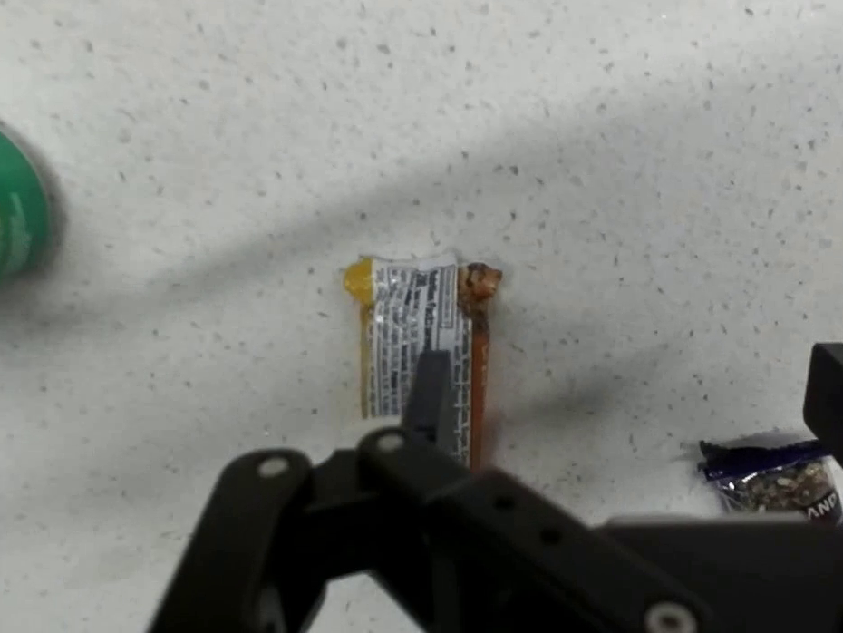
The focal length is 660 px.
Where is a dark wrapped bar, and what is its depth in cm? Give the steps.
Pixel: (771, 484)
Opposite edges: (698, 464), (833, 481)
Apparent span = √((833 − 698)² + (481 − 464)²) = 136 px
True span ≈ 4.5 cm
Depth = focal length × true span ÷ apparent span = 660 × 4.5 ÷ 136 = 21.8 cm
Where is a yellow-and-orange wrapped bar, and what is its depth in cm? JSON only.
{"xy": [409, 316], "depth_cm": 20.0}
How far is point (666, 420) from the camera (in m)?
0.237
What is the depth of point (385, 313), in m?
0.201
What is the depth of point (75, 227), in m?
0.216
